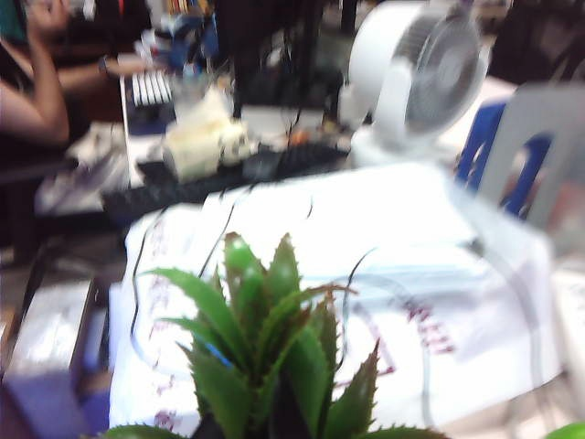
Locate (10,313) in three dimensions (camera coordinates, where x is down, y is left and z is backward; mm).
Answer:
(231, 698, -1012)

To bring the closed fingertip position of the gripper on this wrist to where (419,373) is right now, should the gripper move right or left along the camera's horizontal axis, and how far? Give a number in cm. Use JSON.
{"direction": "right", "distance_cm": 12.2}

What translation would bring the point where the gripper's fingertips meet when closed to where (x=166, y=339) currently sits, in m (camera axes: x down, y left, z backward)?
(0.085, 0.122, -0.323)

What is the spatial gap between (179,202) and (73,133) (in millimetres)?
883

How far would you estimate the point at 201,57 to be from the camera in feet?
4.286

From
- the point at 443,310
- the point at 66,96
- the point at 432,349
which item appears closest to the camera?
the point at 432,349

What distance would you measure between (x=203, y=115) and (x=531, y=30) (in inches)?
78.11

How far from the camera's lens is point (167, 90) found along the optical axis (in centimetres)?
123.9

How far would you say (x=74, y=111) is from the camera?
1.308 metres

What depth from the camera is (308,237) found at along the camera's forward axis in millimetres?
483

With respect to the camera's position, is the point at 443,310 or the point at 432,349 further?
the point at 443,310

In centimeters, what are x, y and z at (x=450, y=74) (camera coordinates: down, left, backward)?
(-24.1, -25.5, -70.0)

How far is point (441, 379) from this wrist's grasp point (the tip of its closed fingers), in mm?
343

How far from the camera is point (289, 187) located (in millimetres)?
598

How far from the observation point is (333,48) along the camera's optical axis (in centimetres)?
122.2

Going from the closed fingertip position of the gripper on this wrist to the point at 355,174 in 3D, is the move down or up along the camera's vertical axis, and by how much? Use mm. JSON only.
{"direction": "up", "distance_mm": 104}

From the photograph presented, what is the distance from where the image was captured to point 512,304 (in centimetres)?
44.7

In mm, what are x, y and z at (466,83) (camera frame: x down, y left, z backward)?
(-239, -300, -742)

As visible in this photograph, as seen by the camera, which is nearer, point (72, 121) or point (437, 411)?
point (437, 411)

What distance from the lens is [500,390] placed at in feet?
1.235

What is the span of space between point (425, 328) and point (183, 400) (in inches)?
9.65

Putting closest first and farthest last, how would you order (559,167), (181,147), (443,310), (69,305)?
1. (443,310)
2. (559,167)
3. (181,147)
4. (69,305)

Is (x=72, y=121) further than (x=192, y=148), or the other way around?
(x=72, y=121)

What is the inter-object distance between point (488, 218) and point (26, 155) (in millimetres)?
1129

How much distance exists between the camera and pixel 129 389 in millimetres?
377

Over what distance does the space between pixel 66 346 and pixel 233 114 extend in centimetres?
60.2

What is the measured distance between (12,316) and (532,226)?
1.130m
